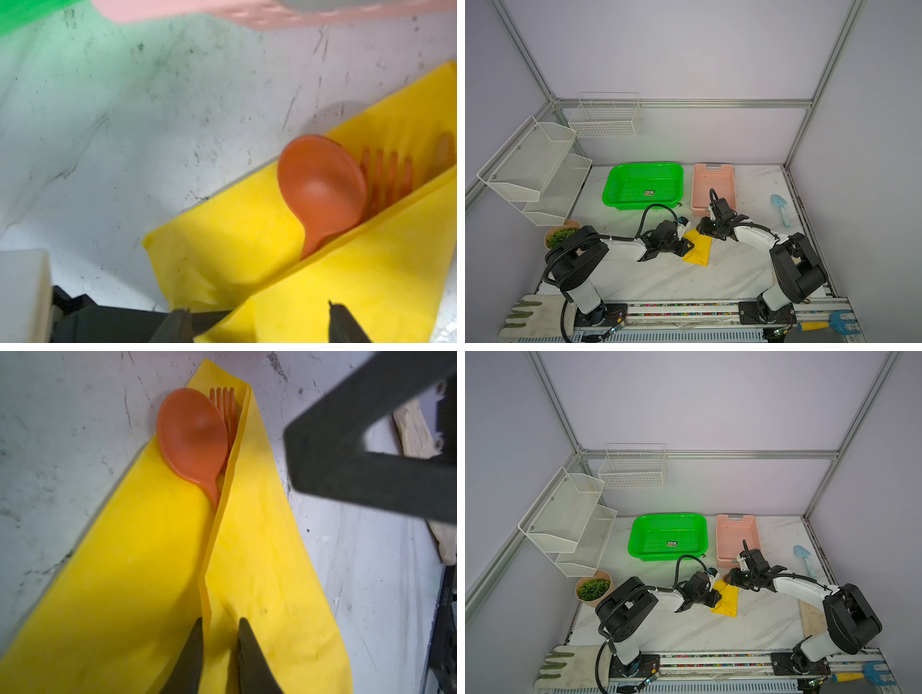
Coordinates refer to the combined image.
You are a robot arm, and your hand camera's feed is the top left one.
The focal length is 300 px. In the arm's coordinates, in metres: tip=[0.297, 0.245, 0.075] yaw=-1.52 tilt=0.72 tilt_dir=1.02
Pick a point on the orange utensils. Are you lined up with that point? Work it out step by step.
Orange utensils: pixel (323, 188)
Going straight down, the gripper lands at: (309, 268)
Gap right in the picture ≈ 0.006 m
Gap up in the picture ≈ 0.034 m
Picture right, in the arm's axes = (cos(yaw), sin(yaw)) = (cos(-1.52), sin(-1.52)) = (0.051, -0.999)
Picture up, in the arm's axes = (-sin(yaw), cos(yaw)) = (0.999, 0.051)
Move = gap right × picture right + gap up × picture up = 0.006 × (0.051, -0.999) + 0.034 × (0.999, 0.051) = (0.034, -0.004) m
Target = tip + move = (0.297, 0.245) + (0.034, -0.004) = (0.331, 0.241) m
Length of the move = √(0.034² + (-0.004)²) = 0.034 m
Lined up (within 0.02 m)? 0.034 ≥ 0.02, so no
